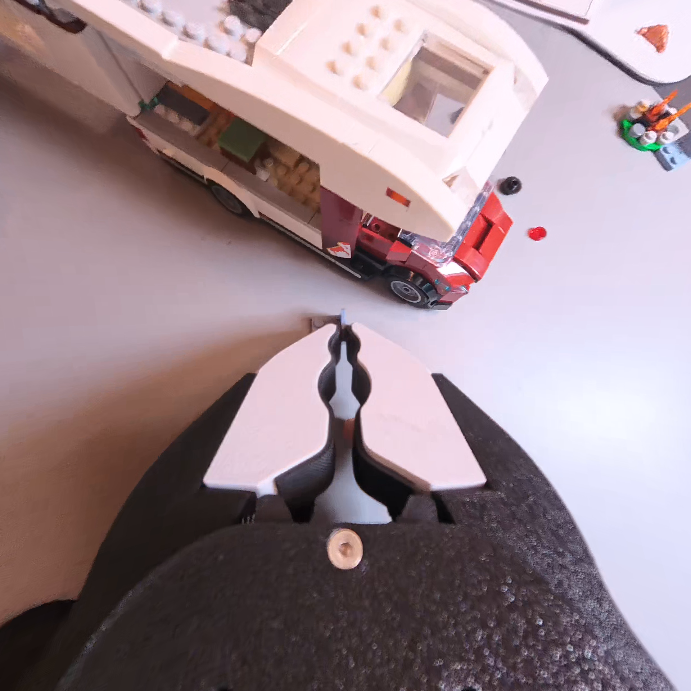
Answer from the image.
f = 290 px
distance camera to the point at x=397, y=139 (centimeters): 8.1
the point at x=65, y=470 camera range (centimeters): 14.0
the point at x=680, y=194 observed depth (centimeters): 18.2
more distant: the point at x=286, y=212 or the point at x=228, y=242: point at x=228, y=242
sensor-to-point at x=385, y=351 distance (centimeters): 10.7
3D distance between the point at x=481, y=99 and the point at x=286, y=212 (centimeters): 8.6
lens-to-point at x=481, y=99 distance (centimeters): 8.5
